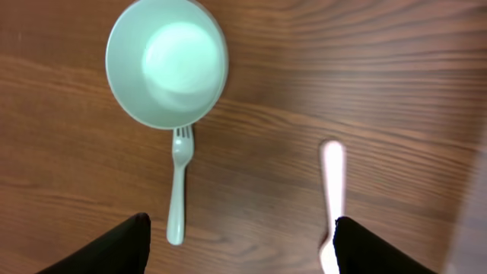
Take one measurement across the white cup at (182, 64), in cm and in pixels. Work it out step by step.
Actual span ≈ 12.0 cm
Opposite edges: (106, 64), (227, 64)
Span in the image = 227 − 106 = 121 px
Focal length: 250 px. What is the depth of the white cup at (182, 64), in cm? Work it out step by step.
Distance from the camera = focal length × actual span ÷ span in the image = 250 × 12.0 ÷ 121 = 24.8 cm
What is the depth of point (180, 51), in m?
0.27
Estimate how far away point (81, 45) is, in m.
0.29
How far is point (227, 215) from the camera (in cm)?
29.1
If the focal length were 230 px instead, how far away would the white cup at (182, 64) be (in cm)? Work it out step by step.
Distance from the camera = focal length × actual span ÷ span in the image = 230 × 12.0 ÷ 121 = 22.8 cm
